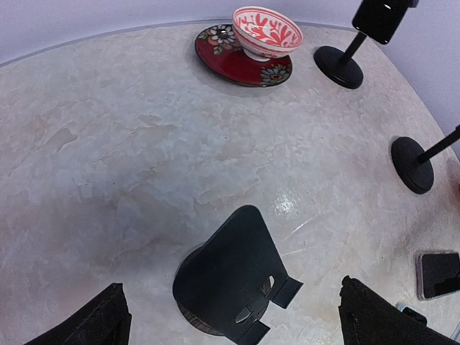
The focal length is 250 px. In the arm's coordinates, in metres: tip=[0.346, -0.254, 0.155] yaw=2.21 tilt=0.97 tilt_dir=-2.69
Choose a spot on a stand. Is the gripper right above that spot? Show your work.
Stand: at (230, 277)
Going straight down, the gripper lands at: (215, 298)
Error right in the image ≈ 0.009 m
Error up in the image ≈ 0.012 m
Image right, in the arm's axes = (cos(yaw), sin(yaw)) = (cos(2.21), sin(2.21)) = (-0.597, 0.803)
Image up, in the arm's axes = (-sin(yaw), cos(yaw)) = (-0.803, -0.597)
Move = error right × image right + error up × image up = 0.009 × (-0.597, 0.803) + 0.012 × (-0.803, -0.597) = (-0.015, 0.000) m
Target = tip + move = (0.346, -0.254) + (-0.015, 0.000) = (0.331, -0.254) m
Distance to move = √((-0.015)² + 0.000²) = 0.015 m
Lined up (within 0.02 m)? 0.015 < 0.02, so yes
